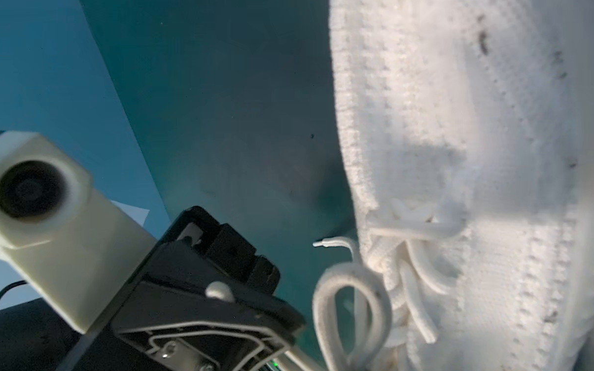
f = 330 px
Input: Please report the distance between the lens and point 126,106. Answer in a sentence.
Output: Looking through the camera, point 126,106 is about 54.9 cm away.
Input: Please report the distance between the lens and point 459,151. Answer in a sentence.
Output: Looking through the camera, point 459,151 is about 9.5 cm away.
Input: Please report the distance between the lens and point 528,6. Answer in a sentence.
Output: Looking through the camera, point 528,6 is about 6.9 cm away.
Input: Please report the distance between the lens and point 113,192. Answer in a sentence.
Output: Looking through the camera, point 113,192 is about 62.3 cm away.
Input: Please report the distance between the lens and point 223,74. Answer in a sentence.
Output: Looking through the camera, point 223,74 is about 25.8 cm away.
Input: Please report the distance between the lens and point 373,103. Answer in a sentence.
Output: Looking through the camera, point 373,103 is about 11.1 cm away.
